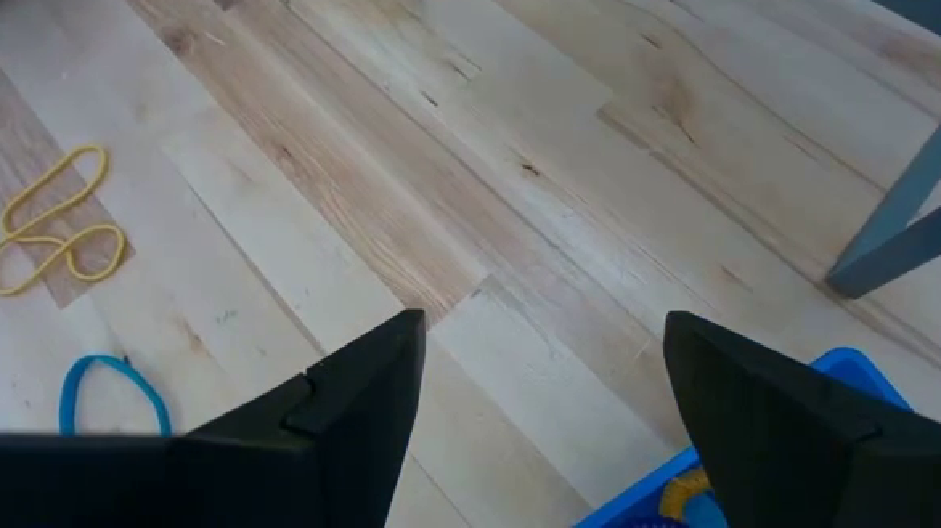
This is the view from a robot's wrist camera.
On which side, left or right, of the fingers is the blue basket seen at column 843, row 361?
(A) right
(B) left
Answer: (A)
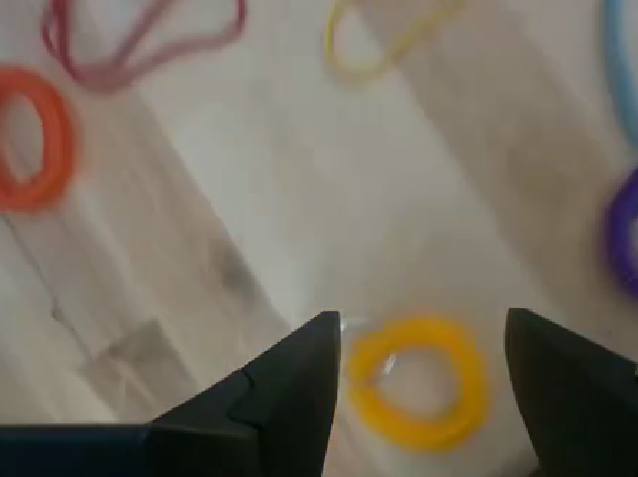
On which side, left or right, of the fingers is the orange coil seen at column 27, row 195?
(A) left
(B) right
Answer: (A)
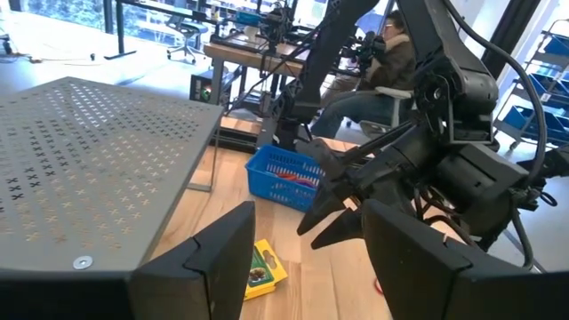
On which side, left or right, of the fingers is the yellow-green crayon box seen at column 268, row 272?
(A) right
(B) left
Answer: (B)
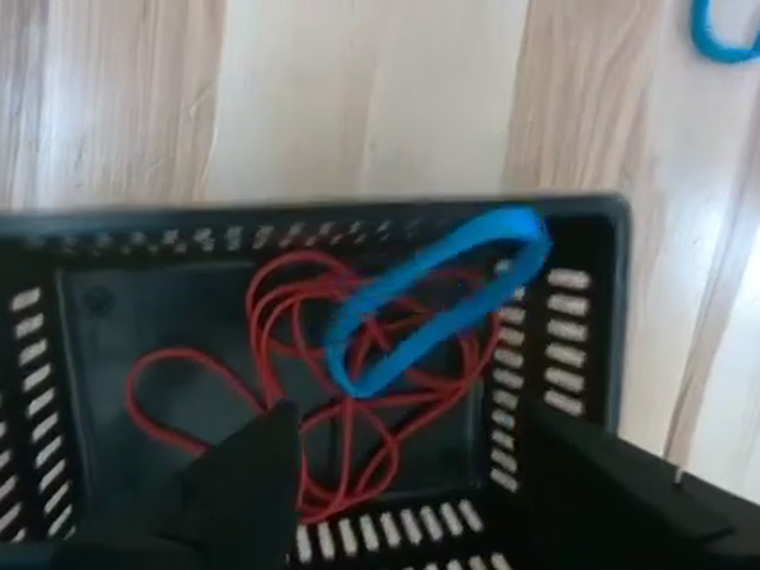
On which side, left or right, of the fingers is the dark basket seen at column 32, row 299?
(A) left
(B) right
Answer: (A)
